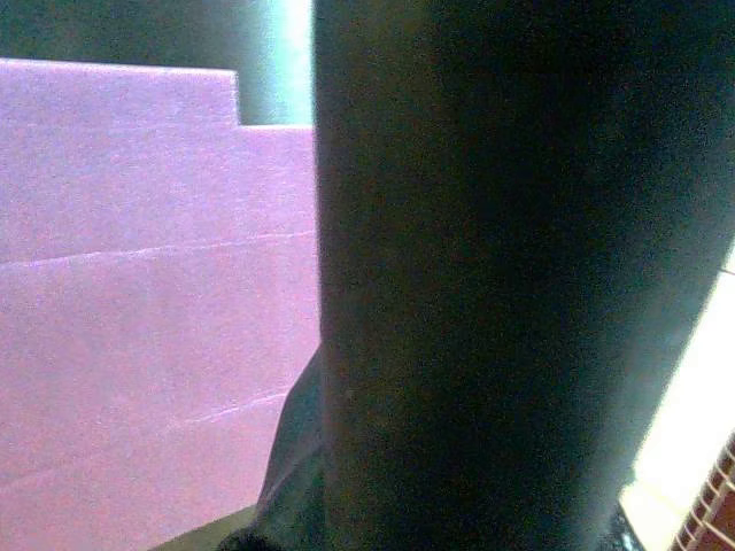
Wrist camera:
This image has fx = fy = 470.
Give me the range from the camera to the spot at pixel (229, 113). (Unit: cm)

30.6 centimetres.

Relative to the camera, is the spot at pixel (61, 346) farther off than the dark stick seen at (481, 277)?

Yes.

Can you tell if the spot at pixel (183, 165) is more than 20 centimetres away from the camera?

Yes.

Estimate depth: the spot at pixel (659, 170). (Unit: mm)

43 millimetres.

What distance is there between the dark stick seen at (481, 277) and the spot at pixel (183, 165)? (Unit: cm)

29.5 centimetres.

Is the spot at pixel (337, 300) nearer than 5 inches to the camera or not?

Yes.

